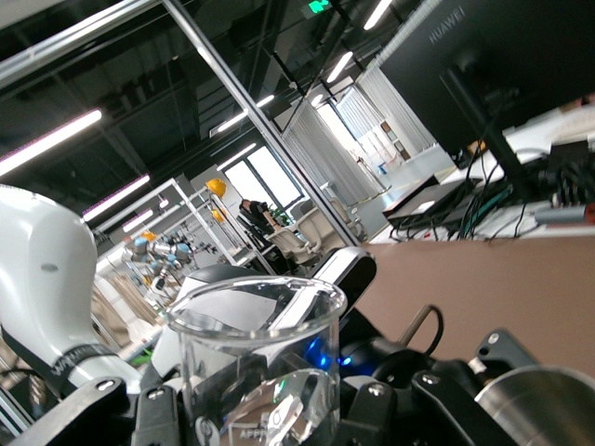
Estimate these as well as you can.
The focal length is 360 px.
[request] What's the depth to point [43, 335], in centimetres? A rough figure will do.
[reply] about 37 centimetres
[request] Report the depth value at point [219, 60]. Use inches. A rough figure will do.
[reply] about 50 inches
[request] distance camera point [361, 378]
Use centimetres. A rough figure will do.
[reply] about 13 centimetres
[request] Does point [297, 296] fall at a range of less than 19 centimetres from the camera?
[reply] yes
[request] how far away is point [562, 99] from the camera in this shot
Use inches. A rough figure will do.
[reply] about 27 inches
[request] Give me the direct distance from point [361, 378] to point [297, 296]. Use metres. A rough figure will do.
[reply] about 0.04 metres
